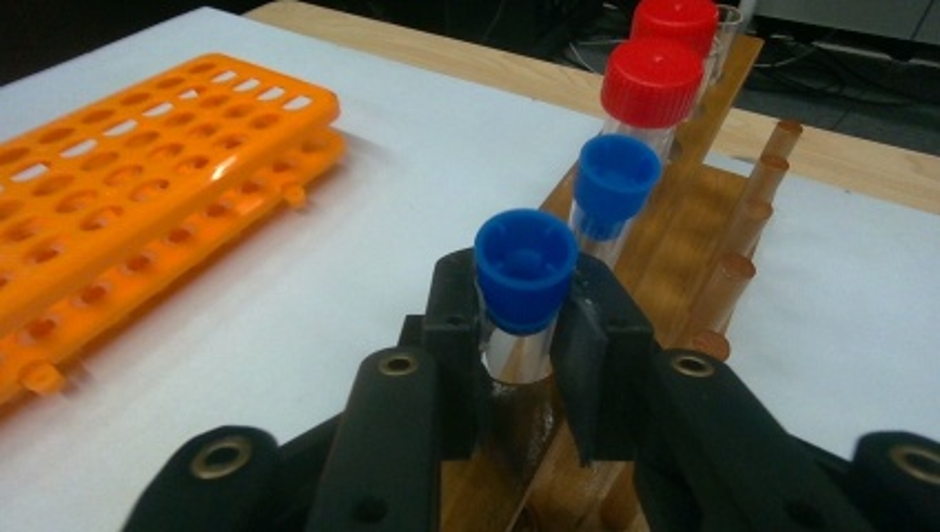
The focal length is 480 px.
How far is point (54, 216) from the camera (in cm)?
20.9
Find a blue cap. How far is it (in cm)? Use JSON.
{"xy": [524, 247], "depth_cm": 8.4}
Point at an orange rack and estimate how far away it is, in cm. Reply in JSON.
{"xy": [138, 182], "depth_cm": 22.4}
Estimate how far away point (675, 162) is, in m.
0.155
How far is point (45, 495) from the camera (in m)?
0.177
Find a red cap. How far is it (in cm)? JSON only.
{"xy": [655, 74], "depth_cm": 10.3}
